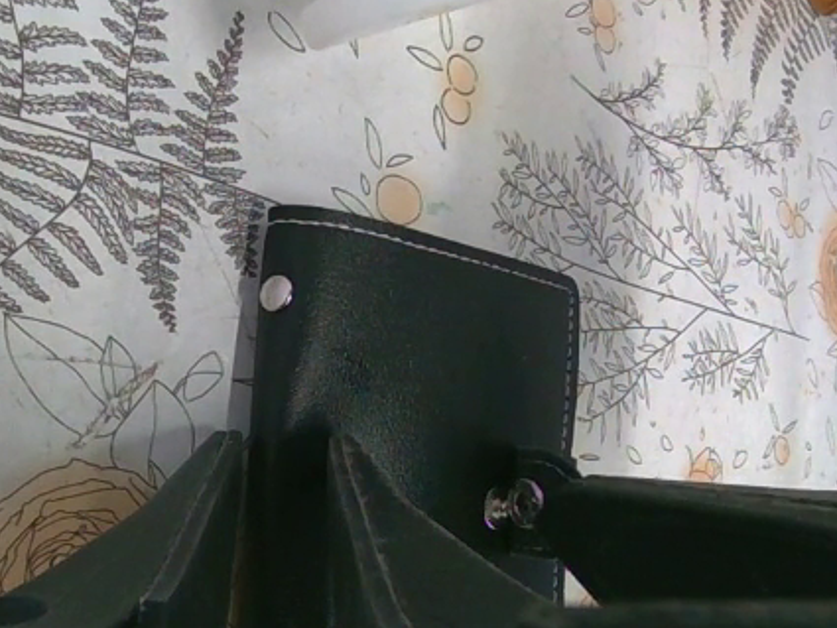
Would a 0.44 inches advance of the TCP along its approach vector fall short of the black card holder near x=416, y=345? Yes.
Q: lateral offset of the black card holder from the end effector's fingertips. In inches, please. Digits only. Positive means left. -1.0
